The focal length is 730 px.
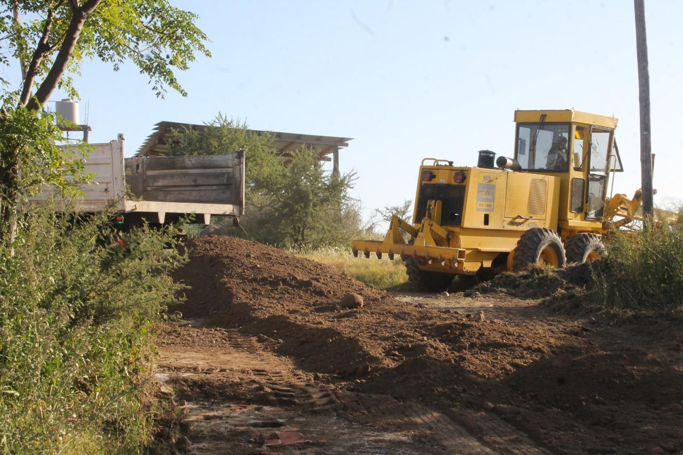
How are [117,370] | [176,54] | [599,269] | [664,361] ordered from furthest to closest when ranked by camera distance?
[599,269] > [176,54] > [664,361] > [117,370]

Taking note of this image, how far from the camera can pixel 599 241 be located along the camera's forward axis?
14453 millimetres

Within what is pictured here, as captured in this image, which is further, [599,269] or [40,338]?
[599,269]

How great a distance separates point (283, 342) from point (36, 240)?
3.50 m

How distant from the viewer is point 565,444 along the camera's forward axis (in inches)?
187

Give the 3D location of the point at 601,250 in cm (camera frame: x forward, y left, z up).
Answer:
(1449, -515, -47)

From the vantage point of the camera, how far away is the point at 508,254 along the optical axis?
1390 centimetres

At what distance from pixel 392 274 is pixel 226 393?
10.4 m

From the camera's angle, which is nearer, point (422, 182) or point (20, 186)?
point (20, 186)

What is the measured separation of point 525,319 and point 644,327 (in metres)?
1.63

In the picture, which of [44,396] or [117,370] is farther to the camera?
[117,370]

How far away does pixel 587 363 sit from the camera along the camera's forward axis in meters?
6.29

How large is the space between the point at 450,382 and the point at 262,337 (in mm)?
3351

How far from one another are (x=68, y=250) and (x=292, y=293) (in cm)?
577

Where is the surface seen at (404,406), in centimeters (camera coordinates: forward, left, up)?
(565, -49, -139)

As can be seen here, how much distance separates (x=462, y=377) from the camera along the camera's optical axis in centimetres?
616

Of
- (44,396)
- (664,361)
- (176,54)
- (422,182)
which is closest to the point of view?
(44,396)

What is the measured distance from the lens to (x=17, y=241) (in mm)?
5766

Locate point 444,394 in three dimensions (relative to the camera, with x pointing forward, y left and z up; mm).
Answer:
(5840, -826, -1336)

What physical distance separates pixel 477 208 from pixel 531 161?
6.93 ft

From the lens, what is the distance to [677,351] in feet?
24.8

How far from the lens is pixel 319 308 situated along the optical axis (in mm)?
10250

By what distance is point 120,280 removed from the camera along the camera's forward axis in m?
6.12
